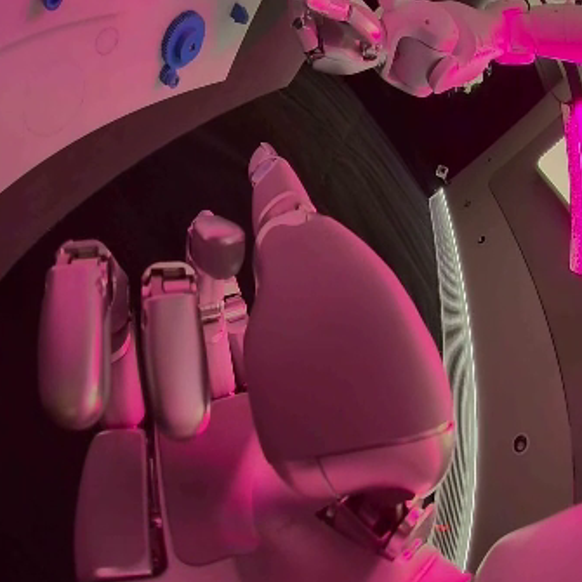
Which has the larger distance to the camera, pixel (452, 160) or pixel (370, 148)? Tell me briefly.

Pixel (452, 160).

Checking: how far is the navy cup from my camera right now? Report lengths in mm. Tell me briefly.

I don't see the navy cup anywhere in the frame.

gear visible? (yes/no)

Yes

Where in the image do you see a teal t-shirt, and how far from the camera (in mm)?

This image doesn't seem to have a teal t-shirt in it.

